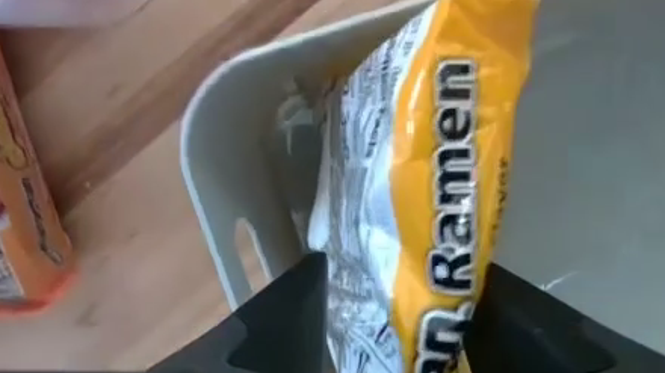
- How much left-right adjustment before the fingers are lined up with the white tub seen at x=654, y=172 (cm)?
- 11.2cm right.
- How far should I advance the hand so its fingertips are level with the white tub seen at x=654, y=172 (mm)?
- 92mm.
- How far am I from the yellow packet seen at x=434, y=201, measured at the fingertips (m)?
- 0.038m.
